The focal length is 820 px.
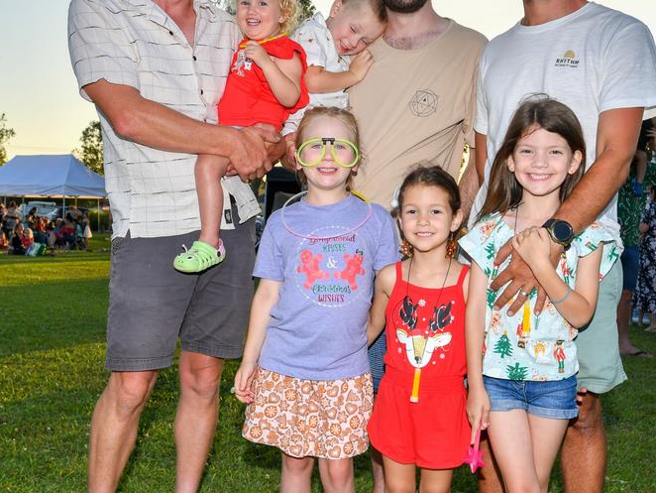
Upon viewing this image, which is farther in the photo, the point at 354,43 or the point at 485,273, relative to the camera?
the point at 354,43

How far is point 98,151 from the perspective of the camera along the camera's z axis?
215 feet

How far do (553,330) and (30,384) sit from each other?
5.34m

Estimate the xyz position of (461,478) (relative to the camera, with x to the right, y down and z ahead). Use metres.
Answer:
(0.76, 1.33, 4.68)

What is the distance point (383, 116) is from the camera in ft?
12.0

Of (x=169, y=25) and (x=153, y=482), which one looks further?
(x=153, y=482)

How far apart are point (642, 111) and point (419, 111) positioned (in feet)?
3.32

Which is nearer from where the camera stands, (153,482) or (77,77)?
(77,77)

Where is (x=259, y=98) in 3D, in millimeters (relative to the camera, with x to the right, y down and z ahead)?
(-293, -631, 3545)

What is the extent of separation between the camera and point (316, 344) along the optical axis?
10.3ft

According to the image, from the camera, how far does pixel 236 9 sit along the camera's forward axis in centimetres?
374

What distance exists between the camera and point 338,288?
124 inches

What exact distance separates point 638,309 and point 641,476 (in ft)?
20.5

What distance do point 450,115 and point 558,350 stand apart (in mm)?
1269

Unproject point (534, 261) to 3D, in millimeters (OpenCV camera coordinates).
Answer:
(684, 49, 2696)

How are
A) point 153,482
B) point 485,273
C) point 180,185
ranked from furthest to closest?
1. point 153,482
2. point 180,185
3. point 485,273

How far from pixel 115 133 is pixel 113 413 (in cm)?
112

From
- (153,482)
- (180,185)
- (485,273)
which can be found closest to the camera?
(485,273)

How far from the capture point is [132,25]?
333 cm

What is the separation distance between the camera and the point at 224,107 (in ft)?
11.6

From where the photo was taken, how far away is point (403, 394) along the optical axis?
2993mm

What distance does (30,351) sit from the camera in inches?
331

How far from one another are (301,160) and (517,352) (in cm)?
111
